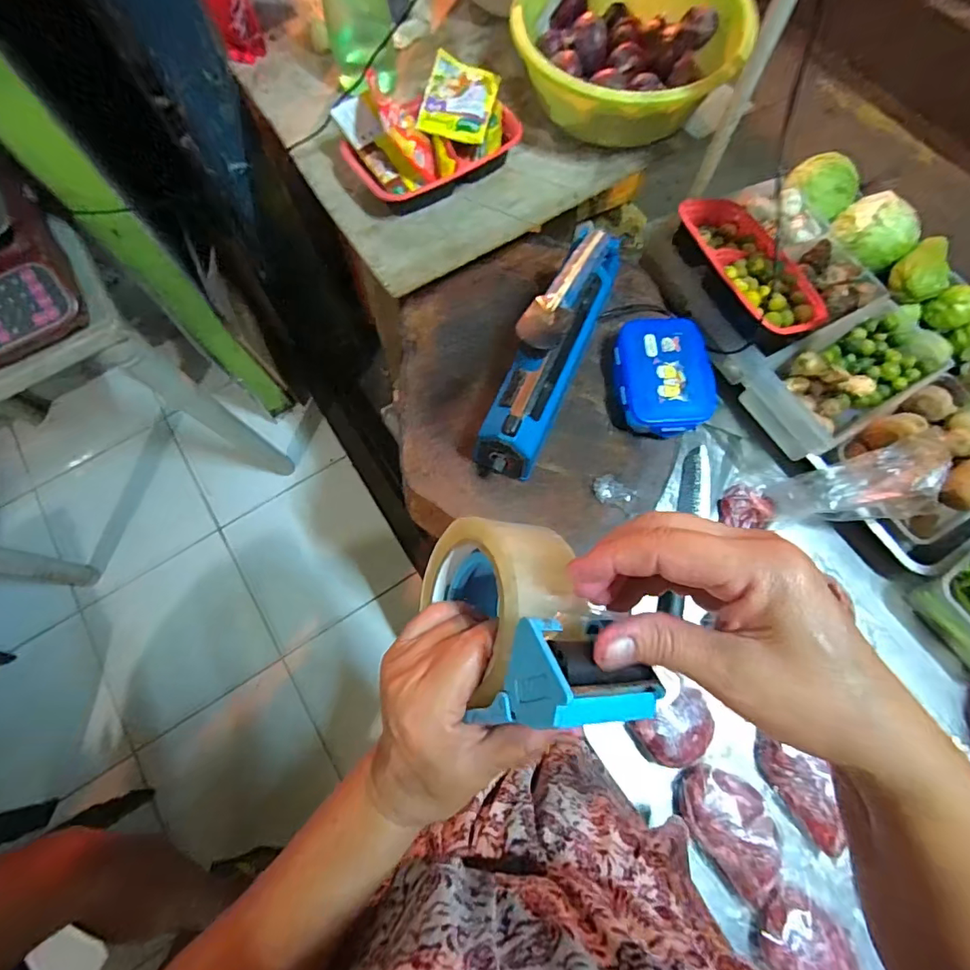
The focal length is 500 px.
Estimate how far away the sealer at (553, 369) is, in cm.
53.8
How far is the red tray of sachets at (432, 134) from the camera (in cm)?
65.6
